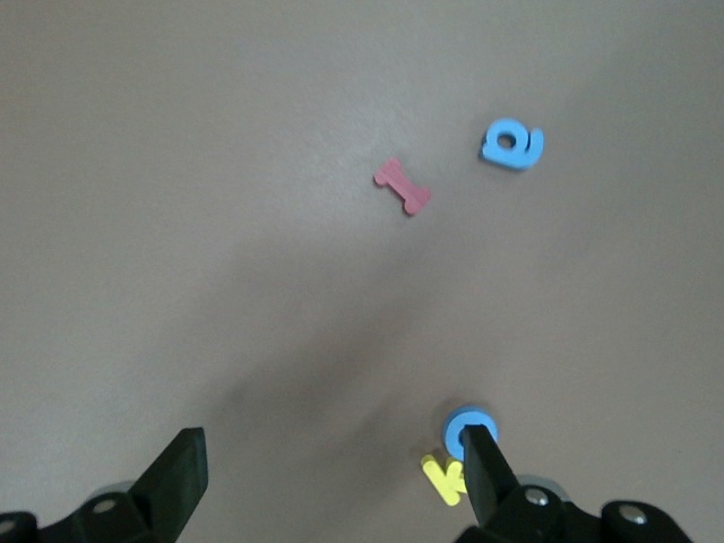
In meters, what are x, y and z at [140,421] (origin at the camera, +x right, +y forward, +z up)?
(-0.130, 0.254, -0.086)

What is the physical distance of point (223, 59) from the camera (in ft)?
0.776

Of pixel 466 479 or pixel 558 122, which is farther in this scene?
pixel 558 122

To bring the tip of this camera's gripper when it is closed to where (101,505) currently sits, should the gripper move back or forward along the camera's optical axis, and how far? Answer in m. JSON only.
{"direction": "back", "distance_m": 0.061}

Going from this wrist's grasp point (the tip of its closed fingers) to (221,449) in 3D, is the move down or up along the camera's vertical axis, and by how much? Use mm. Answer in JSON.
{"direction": "down", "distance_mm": 45}

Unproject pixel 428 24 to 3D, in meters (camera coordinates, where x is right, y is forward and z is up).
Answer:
(0.035, 0.241, 0.138)

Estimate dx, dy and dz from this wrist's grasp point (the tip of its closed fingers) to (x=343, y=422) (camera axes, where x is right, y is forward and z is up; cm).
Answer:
(-0.2, 9.8, -3.0)

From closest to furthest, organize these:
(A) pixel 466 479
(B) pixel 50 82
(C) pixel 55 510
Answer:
(A) pixel 466 479, (B) pixel 50 82, (C) pixel 55 510

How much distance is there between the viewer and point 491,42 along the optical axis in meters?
0.244

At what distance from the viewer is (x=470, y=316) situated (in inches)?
10.22

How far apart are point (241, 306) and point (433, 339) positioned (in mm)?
114

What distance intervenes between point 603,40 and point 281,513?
337 millimetres

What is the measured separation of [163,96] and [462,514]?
30.2 cm

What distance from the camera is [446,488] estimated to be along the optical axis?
10.30 inches

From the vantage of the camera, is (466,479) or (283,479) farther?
(283,479)

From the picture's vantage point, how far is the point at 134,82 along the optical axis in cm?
23.5

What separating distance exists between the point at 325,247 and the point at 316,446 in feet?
0.392

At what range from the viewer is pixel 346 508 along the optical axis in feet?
0.876

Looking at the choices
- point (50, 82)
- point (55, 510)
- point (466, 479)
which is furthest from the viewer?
point (55, 510)

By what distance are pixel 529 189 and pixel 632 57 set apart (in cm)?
9.6

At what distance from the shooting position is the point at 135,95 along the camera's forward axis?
235 mm

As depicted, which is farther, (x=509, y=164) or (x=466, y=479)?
(x=509, y=164)

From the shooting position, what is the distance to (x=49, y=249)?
241 mm

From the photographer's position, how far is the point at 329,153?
0.245 metres

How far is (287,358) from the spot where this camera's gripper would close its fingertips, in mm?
98

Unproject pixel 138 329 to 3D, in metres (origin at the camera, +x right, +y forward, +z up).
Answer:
(-0.129, 0.248, -0.032)

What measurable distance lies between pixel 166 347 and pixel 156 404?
0.034 meters
